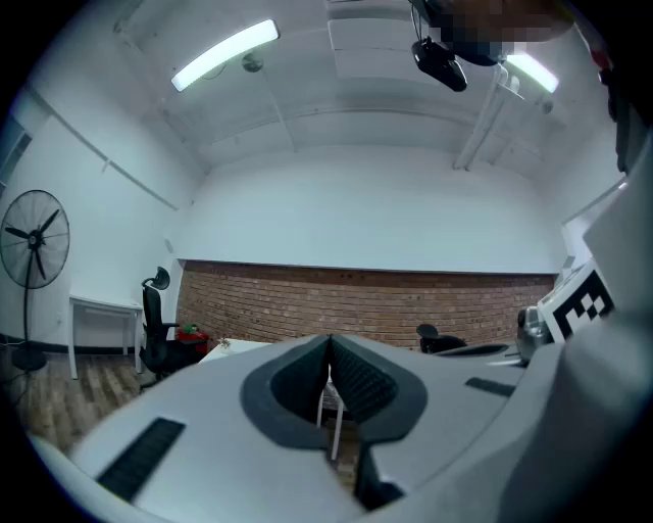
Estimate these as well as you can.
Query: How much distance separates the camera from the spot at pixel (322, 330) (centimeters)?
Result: 129.4 cm
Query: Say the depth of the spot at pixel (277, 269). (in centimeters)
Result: 153.5 cm
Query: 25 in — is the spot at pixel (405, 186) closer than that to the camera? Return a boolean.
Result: false
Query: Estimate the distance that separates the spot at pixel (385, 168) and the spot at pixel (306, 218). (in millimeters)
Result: 1074 mm
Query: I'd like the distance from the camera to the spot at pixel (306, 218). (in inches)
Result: 58.5 in
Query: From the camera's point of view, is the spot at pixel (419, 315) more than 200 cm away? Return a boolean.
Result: false
